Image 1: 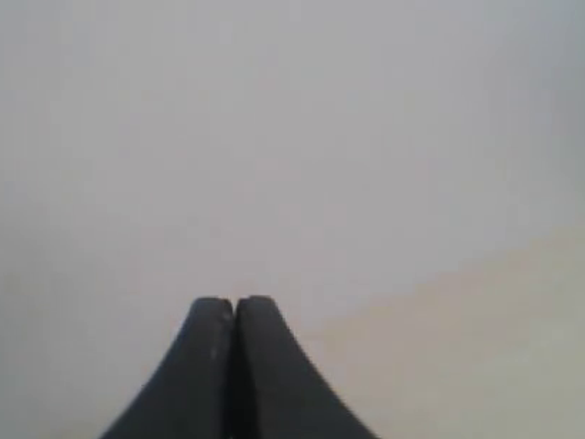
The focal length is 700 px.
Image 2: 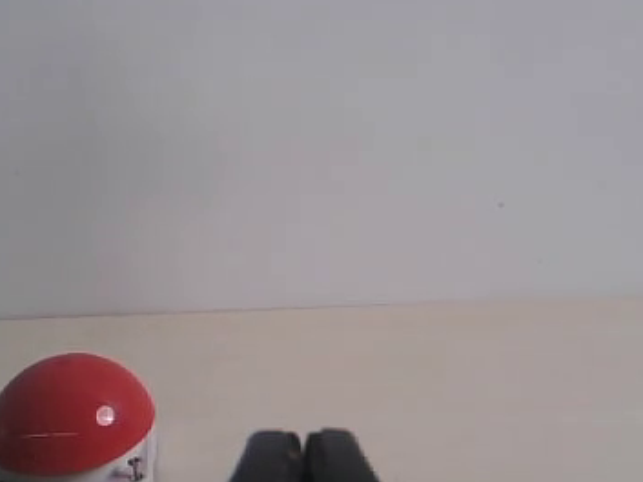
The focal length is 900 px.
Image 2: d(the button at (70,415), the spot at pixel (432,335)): 31 cm
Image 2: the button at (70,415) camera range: 45 cm
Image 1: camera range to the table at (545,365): 58 cm
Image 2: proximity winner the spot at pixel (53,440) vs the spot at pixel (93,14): the spot at pixel (53,440)
